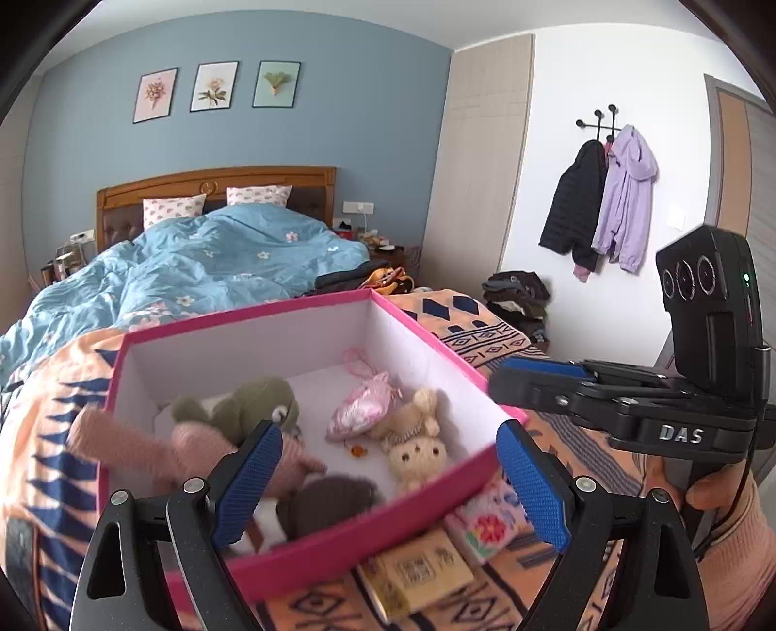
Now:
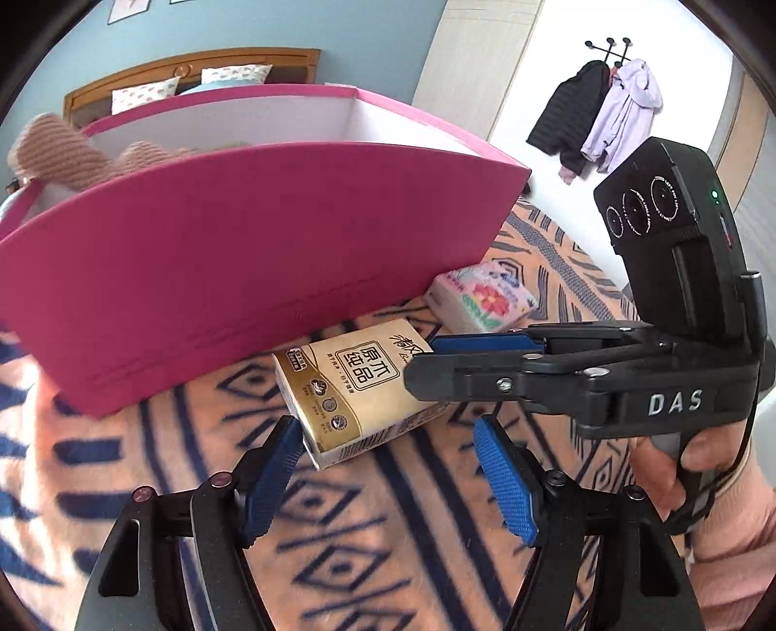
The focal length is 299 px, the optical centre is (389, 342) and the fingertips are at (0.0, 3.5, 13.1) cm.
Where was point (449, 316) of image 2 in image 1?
[460, 548]
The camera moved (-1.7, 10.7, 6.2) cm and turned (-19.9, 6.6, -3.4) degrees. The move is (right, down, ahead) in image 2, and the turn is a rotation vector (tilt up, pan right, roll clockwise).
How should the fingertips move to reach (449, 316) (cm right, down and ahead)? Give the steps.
Match in image 1: (460, 548)
Lens distortion: too large to triangulate
Estimated depth: about 19.2 cm
Right of the camera = (x - centre x) * depth / focal length = (449 - 389) * 19.2 / 299 = 3.9 cm
Down from the camera = (y - centre y) * depth / focal length = (316 - 342) * 19.2 / 299 = -1.7 cm
From the fingertips = (right, down, depth) - fingertips = (3.9, -1.7, 19.2) - (0.0, 3.5, 13.1) = (3.9, -5.2, 6.1) cm
Is that point where the fingertips would close? no
